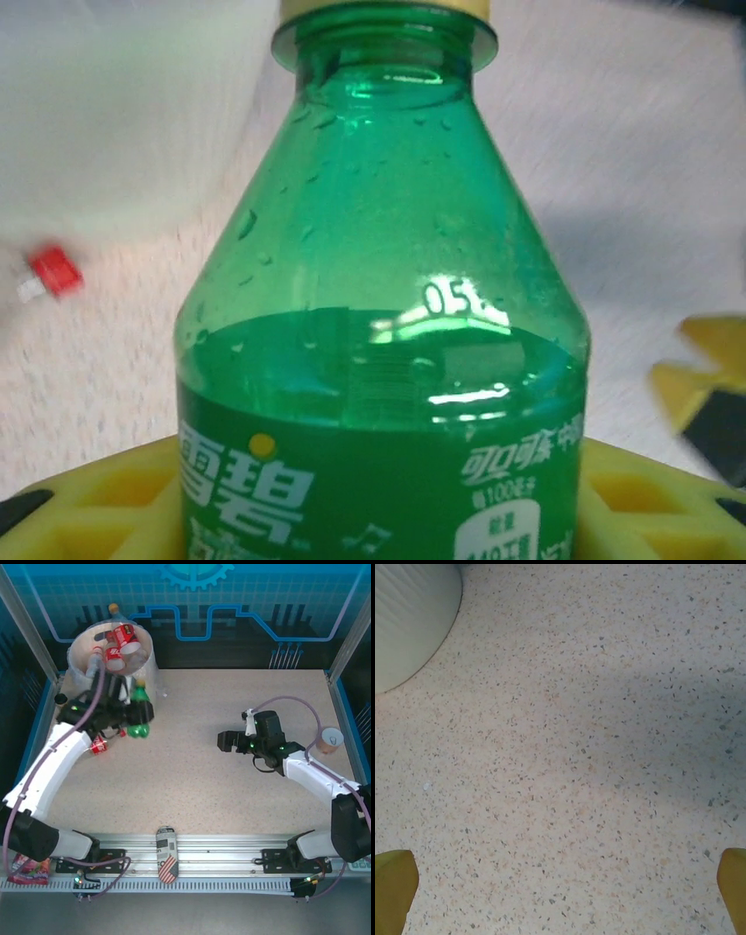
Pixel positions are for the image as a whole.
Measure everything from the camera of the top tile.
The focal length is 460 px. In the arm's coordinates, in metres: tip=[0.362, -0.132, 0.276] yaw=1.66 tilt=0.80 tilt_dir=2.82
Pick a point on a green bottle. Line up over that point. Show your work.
Green bottle: at (385, 351)
Going straight down, the gripper lands at: (379, 446)
Gap right in the image ≈ -0.017 m
Gap up in the image ≈ 0.016 m
Image right, in the arm's axes = (cos(yaw), sin(yaw)) = (cos(1.66), sin(1.66)) = (-0.089, 0.996)
Image up, in the arm's axes = (-sin(yaw), cos(yaw)) = (-0.996, -0.089)
Move = gap right × image right + gap up × image up = -0.017 × (-0.089, 0.996) + 0.016 × (-0.996, -0.089) = (-0.014, -0.018) m
Goal = tip + move = (0.362, -0.132) + (-0.014, -0.018) = (0.348, -0.150) m
Distance to move = √((-0.014)² + (-0.018)²) = 0.023 m
Lined up before the move (within 0.02 m)? 0.023 ≥ 0.02, so no
